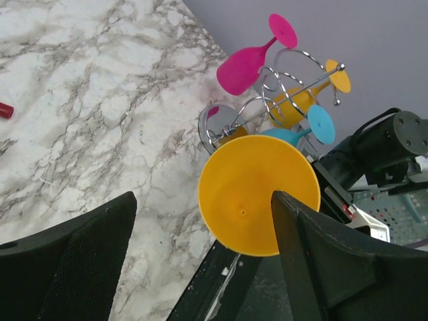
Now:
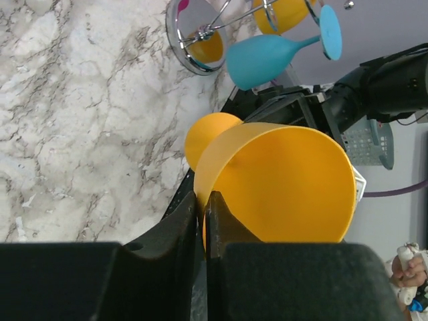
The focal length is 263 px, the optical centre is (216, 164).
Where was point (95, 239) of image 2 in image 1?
[129, 297]
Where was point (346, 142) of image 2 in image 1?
[385, 220]
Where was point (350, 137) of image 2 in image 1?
[388, 214]
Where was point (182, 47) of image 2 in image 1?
[210, 142]
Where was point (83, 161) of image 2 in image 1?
hidden
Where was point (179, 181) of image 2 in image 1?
[205, 252]
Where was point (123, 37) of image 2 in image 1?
[165, 138]
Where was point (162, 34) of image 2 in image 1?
[195, 133]
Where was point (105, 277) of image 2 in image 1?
on the gripper
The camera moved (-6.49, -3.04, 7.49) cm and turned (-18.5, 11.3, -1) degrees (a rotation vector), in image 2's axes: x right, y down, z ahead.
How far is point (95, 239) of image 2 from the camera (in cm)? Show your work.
Match in image 1: (129, 297)
Lens distortion: small
With the camera's turn undone = (129, 297) rotated by (18.5, -11.3, 1) degrees = (78, 207)
Parallax in y = 207 - 239 = -32 px
Pixels from centre = 207 - 164 = 43 px
Depth = (focal length * move down - pixels from centre * move ahead) / parallax = (263 * (-3.04) - 43 * 7.49) / (-32) = (-799.52 - 322.07) / (-32) = -1121.59 / (-32) = 35.0 cm
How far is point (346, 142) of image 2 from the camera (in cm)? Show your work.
Match in image 1: (385, 220)
Lens distortion: small
With the camera's turn undone = (385, 220) rotated by (18.5, -11.3, 1) degrees = (317, 135)
Parallax in x = 317 - 346 = -29 px
Pixels from centre = 317 - 216 = 101 px
Depth = (focal length * move right - pixels from centre * move ahead) / parallax = (263 * (-6.49) - 101 * 7.49) / (-29) = (-1706.87 - 756.49) / (-29) = -2463.36 / (-29) = 84.9 cm
